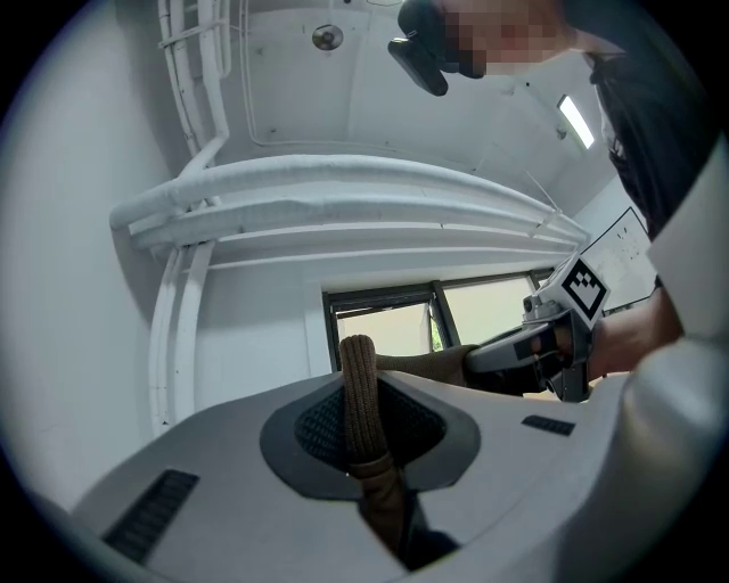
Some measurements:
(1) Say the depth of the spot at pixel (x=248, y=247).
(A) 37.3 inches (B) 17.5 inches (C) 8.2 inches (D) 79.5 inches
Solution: A
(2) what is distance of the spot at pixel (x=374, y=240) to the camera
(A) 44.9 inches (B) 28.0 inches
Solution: A
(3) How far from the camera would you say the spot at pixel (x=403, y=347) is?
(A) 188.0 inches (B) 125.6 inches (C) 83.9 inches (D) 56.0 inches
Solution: D
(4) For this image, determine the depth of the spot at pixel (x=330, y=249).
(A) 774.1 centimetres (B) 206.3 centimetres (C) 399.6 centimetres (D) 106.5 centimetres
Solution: D
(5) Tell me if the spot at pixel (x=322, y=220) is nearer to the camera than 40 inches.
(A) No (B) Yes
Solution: B
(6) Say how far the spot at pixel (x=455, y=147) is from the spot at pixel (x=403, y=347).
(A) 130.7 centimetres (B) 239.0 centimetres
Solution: B
